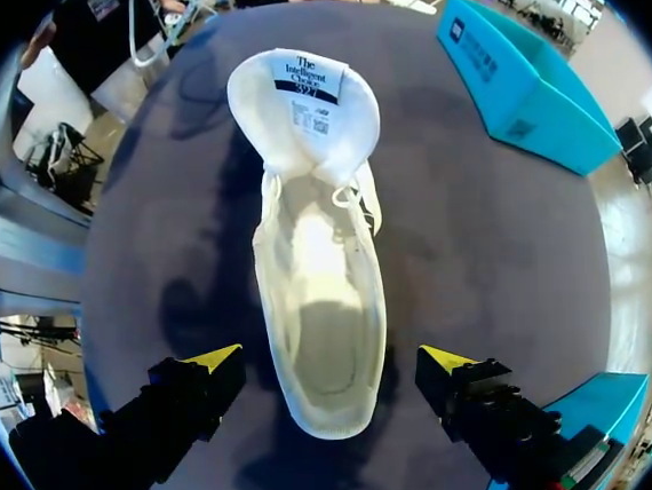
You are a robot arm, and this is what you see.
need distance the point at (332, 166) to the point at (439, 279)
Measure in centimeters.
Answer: About 16.4 centimeters.
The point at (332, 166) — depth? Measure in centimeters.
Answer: About 14.5 centimeters.
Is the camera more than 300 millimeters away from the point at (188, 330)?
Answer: Nope.
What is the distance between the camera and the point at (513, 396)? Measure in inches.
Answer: About 1.9 inches.
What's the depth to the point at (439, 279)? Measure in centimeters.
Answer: About 22.8 centimeters.
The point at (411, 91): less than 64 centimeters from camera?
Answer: Yep.
